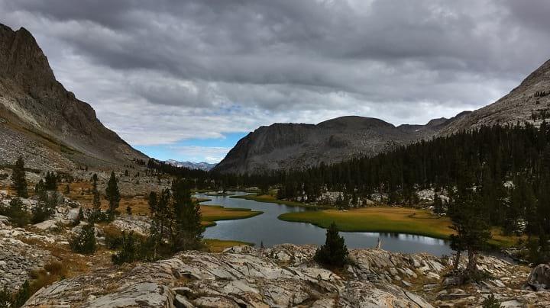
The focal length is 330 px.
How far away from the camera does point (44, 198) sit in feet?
150

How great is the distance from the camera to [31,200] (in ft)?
158

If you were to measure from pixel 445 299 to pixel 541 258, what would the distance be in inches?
1416

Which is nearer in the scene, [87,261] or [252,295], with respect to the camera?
[252,295]

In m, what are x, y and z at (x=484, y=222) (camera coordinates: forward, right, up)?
(37.66, 24.23, -7.90)

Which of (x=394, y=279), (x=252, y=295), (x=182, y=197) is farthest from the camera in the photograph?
(x=182, y=197)

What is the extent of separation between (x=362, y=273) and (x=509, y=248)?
1935 inches

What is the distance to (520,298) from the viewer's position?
26531 millimetres

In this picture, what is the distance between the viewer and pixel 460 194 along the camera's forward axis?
128ft

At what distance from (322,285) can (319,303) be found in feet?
15.7

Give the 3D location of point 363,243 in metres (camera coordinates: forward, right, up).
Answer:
(66.94, 18.12, -18.44)

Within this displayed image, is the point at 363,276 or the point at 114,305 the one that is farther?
the point at 363,276

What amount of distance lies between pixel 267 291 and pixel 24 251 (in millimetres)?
23318

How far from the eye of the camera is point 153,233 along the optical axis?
156 feet

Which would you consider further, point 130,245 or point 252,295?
point 130,245

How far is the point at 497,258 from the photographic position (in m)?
57.7

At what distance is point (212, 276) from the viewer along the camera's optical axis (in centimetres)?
1973

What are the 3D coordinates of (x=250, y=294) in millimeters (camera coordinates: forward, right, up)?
(17422, -1287, -7535)

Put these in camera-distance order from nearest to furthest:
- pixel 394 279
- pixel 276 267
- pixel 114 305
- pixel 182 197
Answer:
pixel 114 305
pixel 276 267
pixel 394 279
pixel 182 197

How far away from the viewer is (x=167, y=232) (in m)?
57.7

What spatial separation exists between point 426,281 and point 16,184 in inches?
2666

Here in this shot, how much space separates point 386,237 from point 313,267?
163 feet

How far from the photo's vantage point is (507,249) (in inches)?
2584
